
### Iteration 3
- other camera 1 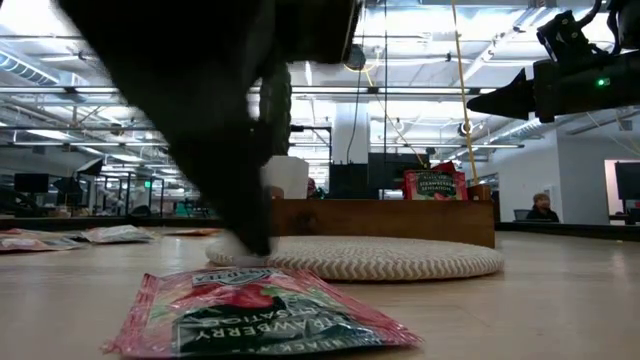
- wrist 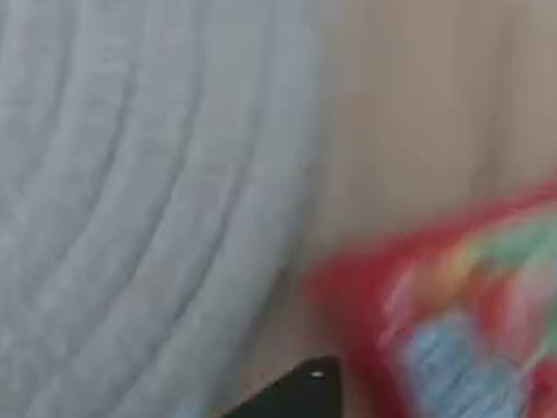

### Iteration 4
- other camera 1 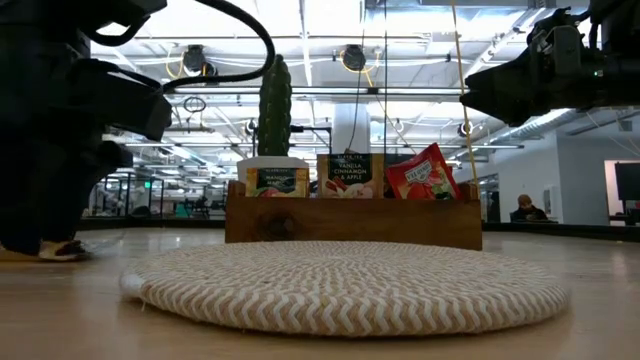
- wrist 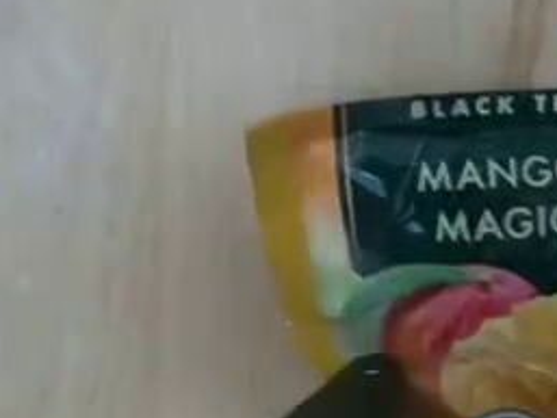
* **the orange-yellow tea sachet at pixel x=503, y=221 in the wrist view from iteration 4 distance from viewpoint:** 73 mm.
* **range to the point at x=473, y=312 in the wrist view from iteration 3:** 109 mm.
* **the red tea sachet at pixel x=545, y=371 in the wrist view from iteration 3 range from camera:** 110 mm.
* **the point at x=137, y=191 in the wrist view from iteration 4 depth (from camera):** 87 mm.
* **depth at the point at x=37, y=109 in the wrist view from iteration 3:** 109 mm.
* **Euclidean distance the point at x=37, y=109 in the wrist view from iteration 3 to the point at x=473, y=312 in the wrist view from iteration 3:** 71 mm.
